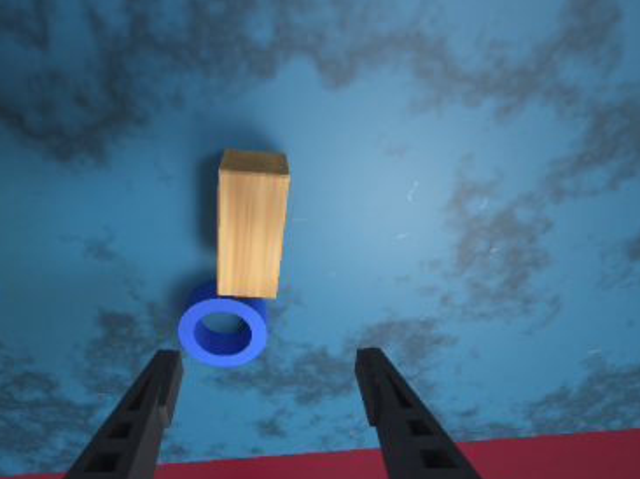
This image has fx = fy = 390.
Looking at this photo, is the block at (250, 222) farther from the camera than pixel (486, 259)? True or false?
False
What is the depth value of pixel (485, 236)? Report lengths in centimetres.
Around 22.0 cm.
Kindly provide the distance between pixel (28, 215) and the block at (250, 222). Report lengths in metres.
Close to 0.119 m.
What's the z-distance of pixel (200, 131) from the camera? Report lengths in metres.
Estimated at 0.174 m.
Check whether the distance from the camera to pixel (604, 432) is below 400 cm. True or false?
True
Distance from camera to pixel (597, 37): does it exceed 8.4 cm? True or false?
True
